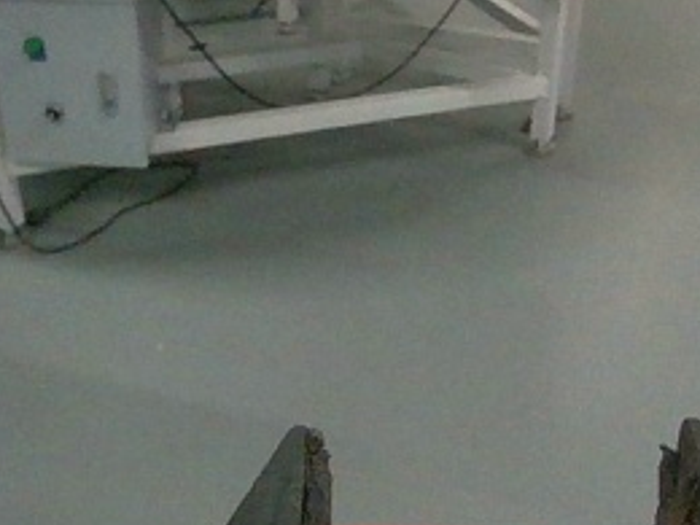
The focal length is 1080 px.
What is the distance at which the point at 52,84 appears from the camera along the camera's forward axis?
1.87m

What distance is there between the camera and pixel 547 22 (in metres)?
2.22

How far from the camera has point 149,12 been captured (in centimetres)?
188.6

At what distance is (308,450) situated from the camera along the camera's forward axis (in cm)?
9.8
